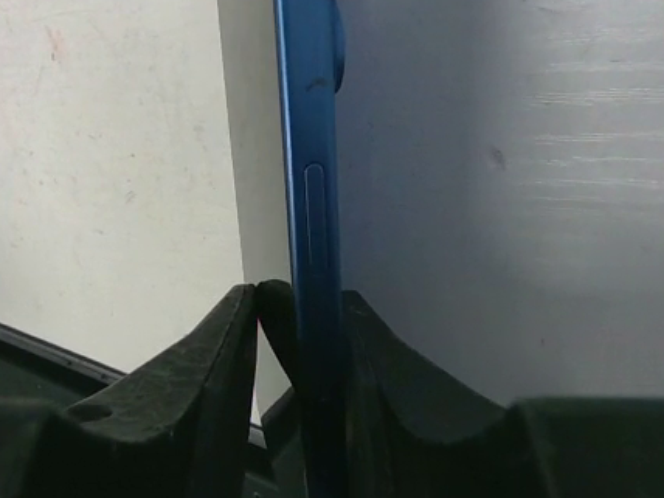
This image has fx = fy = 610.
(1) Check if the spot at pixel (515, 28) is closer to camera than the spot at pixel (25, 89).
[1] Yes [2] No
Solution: 1
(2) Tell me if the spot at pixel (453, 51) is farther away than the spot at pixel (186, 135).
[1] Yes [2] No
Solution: 2
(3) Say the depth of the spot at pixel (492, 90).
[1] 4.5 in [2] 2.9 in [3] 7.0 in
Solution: 1
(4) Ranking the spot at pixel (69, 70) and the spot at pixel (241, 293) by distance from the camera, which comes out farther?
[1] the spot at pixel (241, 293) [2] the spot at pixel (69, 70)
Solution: 2
